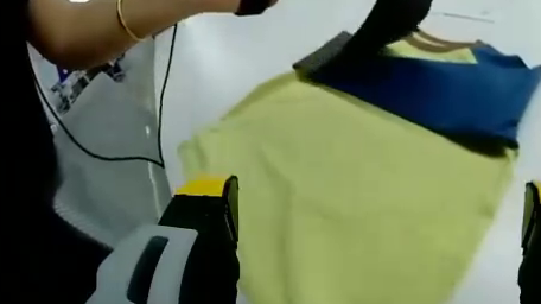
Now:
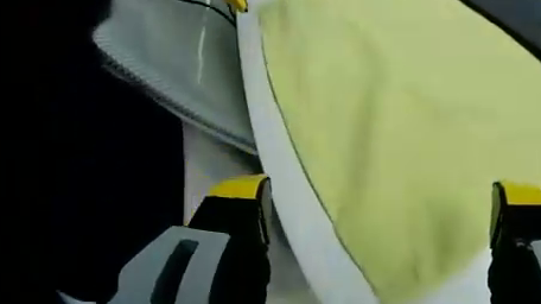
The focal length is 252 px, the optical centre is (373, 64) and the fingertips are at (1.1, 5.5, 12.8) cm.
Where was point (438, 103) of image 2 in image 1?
[344, 216]
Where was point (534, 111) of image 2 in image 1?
[440, 192]
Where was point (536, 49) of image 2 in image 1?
[434, 124]
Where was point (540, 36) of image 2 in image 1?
[436, 108]
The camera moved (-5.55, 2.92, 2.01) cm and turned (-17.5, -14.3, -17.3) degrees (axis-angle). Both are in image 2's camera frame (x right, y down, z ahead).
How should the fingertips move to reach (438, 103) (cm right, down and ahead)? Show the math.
Match in image 1: (344, 216)
Lens distortion: too large to triangulate
Depth ≈ 19.7 cm
Right of the camera ≈ 5.2 cm
Down from the camera ≈ 3.2 cm
Offset = (right, down, depth) - fingertips = (5.2, 3.2, 19.7) - (1.1, 5.5, 12.8) = (4.1, -2.3, 6.9) cm
Would closing now pinch that exact spot? no
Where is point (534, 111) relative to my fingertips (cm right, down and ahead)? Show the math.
Match in image 1: (440, 192)
Lens distortion: too large to triangulate
Depth ≈ 17.8 cm
Right of the camera ≈ 13.5 cm
Down from the camera ≈ 3.9 cm
Offset = (right, down, depth) - fingertips = (13.5, 3.9, 17.8) - (1.1, 5.5, 12.8) = (12.4, -1.6, 5.0) cm
Would closing now pinch that exact spot? no
